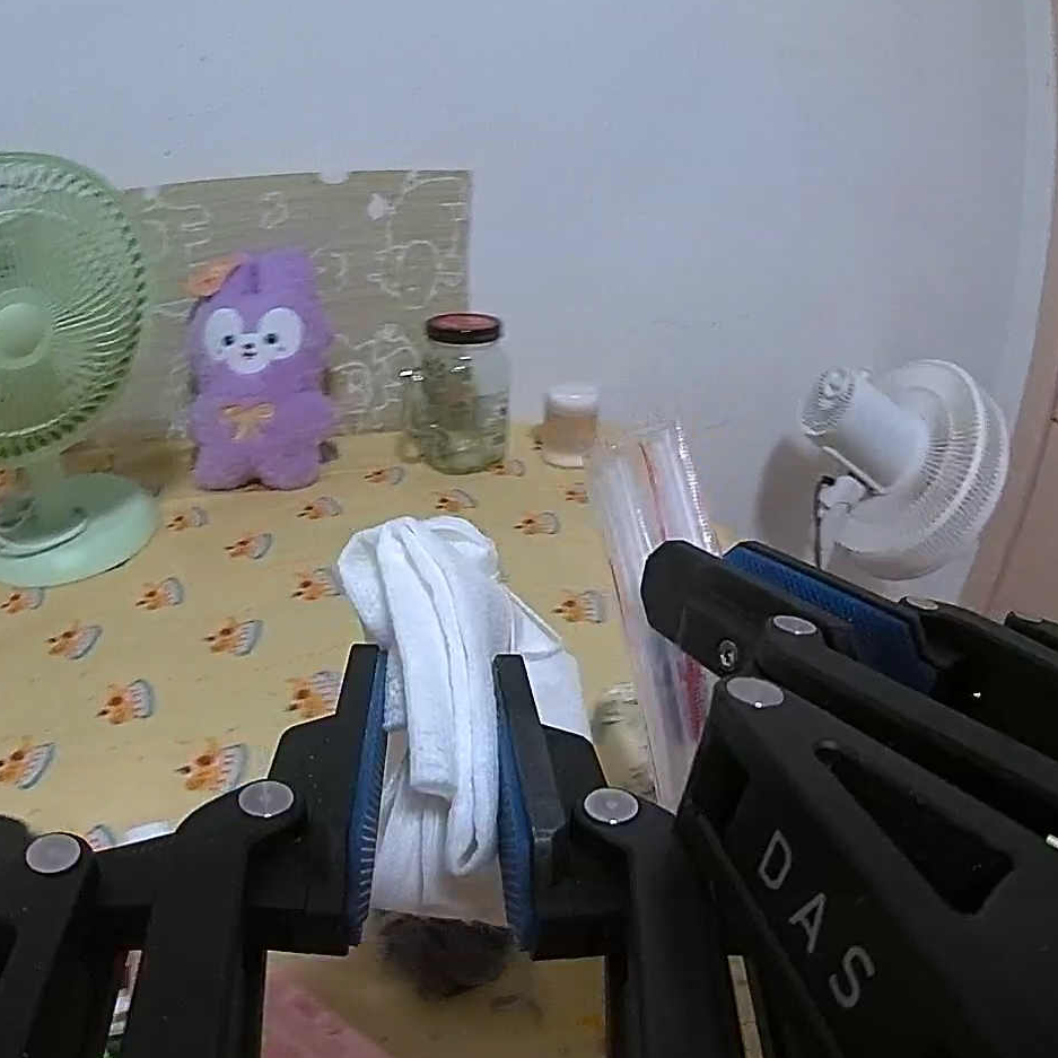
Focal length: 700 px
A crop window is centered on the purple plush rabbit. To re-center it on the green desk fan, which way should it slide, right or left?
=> left
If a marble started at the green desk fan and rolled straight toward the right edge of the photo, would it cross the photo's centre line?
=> yes
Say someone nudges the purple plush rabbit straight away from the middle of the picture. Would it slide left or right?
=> left
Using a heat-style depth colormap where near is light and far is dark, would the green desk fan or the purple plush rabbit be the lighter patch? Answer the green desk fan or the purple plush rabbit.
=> the green desk fan
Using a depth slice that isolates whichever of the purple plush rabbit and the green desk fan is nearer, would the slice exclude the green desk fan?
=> no
